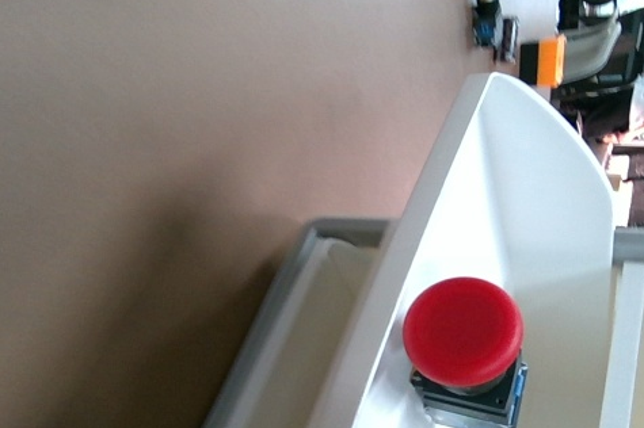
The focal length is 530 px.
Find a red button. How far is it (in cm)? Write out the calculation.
Location: (464, 324)
Endpoints: (403, 332), (522, 332)
Span in pixels = 522 - 403 = 119 px
Actual span: about 3.7 cm
Distance from the camera = focal length * actual span / span in pixels = 530 * 3.7 / 119 = 16.5 cm
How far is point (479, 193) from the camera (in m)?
0.260
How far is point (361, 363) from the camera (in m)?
0.155
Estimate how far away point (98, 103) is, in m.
0.228
